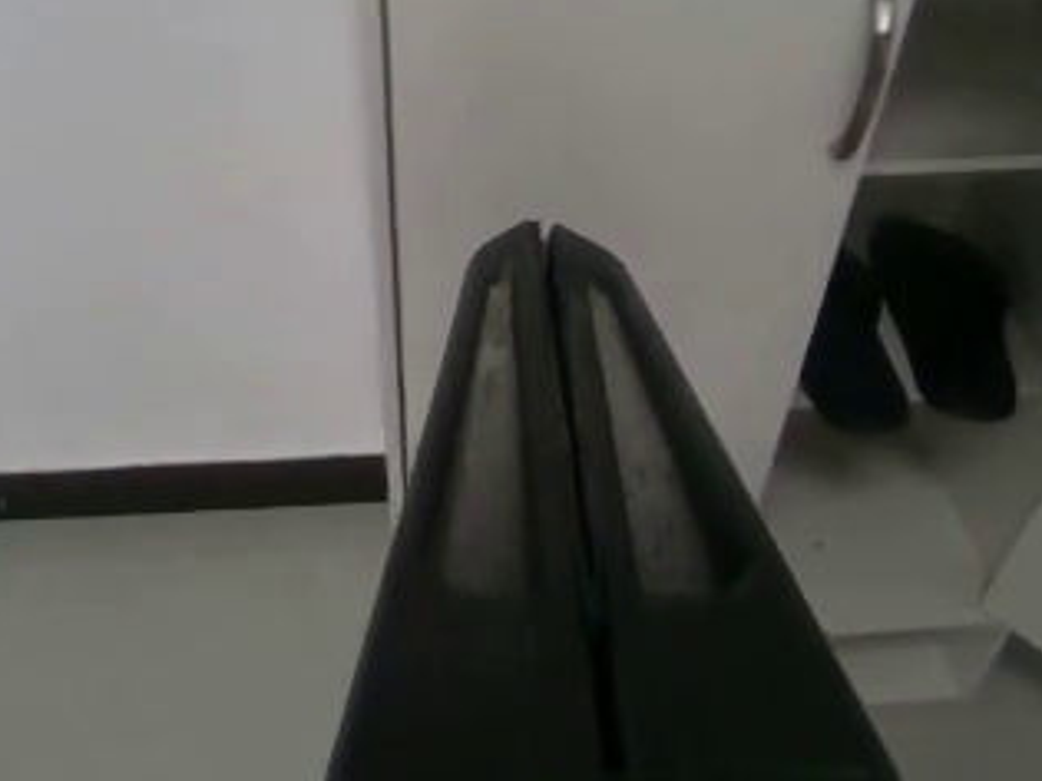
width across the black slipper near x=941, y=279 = 0.086 meters
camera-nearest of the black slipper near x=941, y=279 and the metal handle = The metal handle
